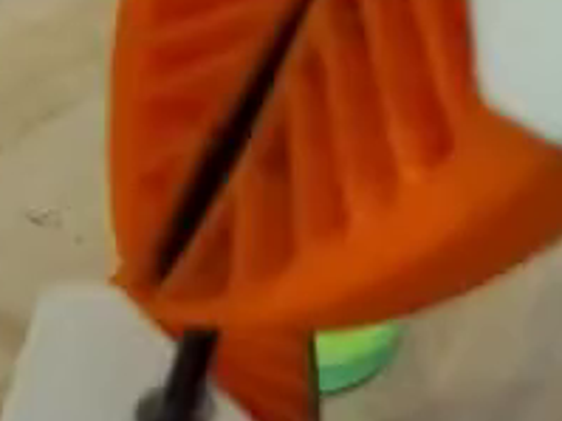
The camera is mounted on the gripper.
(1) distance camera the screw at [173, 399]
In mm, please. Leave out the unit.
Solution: 126
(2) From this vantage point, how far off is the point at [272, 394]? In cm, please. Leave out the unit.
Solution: 12.8
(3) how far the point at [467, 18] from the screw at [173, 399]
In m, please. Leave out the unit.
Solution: 0.058
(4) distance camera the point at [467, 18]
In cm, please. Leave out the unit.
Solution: 12.3
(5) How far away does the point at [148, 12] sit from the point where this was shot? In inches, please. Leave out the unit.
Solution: 6.3
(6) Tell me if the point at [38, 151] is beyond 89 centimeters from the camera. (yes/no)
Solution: no
